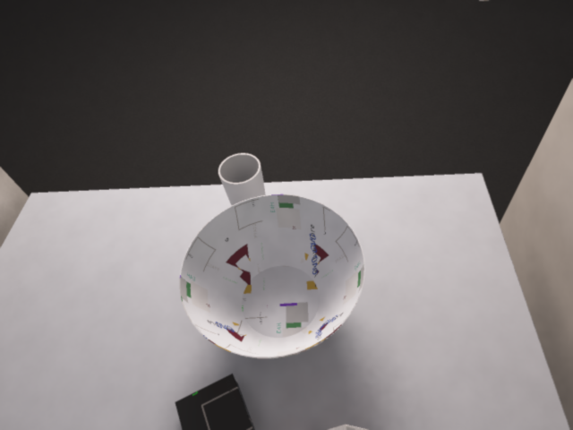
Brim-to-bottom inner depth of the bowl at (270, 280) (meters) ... 0.106
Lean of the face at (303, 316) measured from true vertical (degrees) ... 90
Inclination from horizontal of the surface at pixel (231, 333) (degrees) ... 55
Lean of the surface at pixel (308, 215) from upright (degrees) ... 26
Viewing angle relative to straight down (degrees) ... 38
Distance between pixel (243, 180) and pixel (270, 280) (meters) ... 0.201
